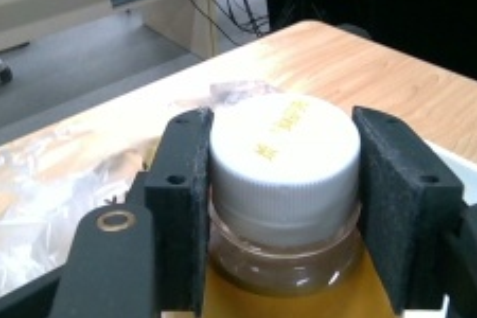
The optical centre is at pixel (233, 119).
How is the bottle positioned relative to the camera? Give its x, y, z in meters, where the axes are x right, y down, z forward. (0.012, 0.035, 0.084)
